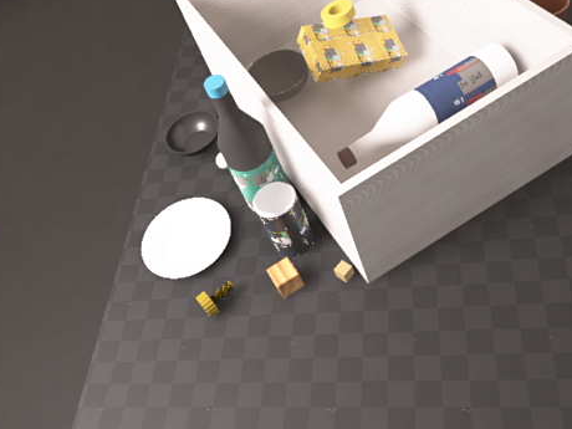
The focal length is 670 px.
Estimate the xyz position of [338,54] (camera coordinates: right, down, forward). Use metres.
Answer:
(0.094, -0.286, 1.182)

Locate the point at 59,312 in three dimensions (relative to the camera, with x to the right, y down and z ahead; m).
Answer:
(-0.702, 0.302, 2.089)

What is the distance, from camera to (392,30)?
1237 mm

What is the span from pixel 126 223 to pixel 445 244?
1441 millimetres

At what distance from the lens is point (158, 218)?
118.0 cm

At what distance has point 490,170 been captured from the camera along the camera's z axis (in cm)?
96.6

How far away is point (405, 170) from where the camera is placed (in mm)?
872

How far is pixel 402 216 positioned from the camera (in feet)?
3.08

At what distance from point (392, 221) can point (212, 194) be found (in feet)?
1.28

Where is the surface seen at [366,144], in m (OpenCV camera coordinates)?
(0.122, -0.106, 1.017)

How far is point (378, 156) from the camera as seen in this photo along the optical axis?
3.755 ft

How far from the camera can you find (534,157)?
99.7cm

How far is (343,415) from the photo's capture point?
907mm

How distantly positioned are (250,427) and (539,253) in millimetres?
473

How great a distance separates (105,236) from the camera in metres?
2.22
